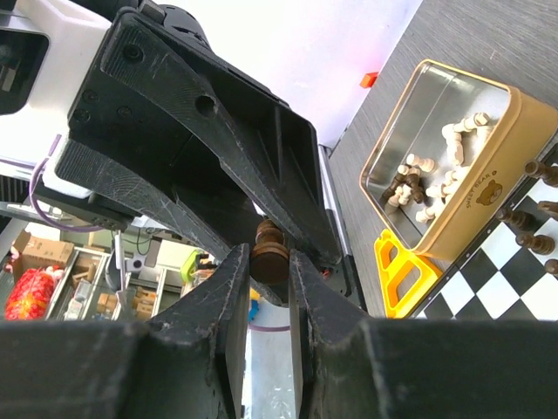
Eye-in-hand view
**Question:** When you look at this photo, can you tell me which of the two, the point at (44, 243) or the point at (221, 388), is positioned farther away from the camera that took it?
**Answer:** The point at (44, 243)

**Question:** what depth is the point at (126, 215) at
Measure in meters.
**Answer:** 0.503 metres

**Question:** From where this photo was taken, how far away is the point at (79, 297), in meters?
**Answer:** 3.638 metres

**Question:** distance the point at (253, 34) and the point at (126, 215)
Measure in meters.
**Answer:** 0.424 metres

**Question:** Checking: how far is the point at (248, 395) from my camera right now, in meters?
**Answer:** 0.883 metres

